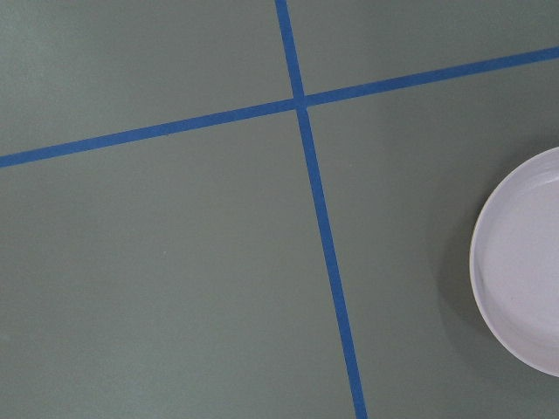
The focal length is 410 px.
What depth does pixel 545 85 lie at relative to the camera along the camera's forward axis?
14.29 inches

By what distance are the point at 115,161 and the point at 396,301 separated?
11.12 inches

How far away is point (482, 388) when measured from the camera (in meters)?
0.367

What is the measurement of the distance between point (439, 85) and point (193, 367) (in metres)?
0.337

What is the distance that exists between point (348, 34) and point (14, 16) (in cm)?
30.3

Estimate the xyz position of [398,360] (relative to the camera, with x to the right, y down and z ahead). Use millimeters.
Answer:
(108, 135, 367)

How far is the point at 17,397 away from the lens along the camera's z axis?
36.9 cm

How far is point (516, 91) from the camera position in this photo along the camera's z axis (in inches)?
14.30

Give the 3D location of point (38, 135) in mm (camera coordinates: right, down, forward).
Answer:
(-218, -68, 366)

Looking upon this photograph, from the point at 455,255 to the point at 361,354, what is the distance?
0.406ft

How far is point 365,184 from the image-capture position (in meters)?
0.365

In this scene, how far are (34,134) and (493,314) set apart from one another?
436 millimetres

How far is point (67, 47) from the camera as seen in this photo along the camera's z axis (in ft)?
1.196

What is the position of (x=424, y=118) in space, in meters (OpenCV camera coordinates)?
(0.131, -0.084, 0.364)

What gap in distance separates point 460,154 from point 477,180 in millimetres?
28

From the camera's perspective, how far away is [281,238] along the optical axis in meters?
0.366

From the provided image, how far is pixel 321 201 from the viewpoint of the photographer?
365 millimetres

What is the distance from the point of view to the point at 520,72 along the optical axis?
36.3cm
